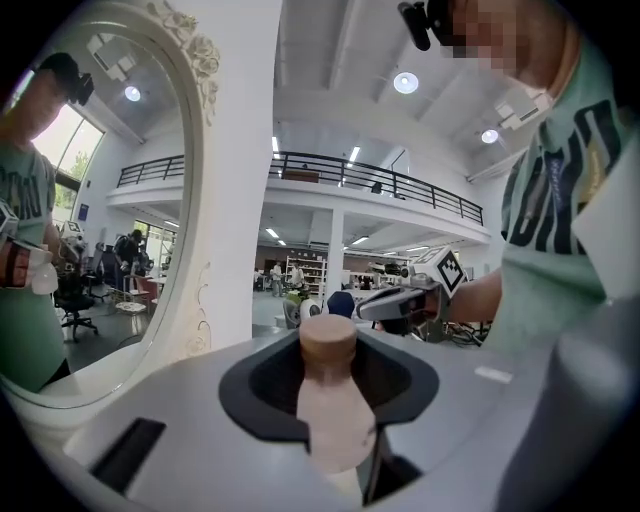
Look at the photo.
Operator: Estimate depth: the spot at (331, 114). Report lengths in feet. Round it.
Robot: 10 ft.
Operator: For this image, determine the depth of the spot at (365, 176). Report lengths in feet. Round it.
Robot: 11 ft.
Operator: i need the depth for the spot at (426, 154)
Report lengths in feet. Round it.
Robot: 12 ft.
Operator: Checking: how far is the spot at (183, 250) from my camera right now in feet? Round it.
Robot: 1 ft.
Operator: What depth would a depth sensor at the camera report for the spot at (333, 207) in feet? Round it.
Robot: 10 ft.
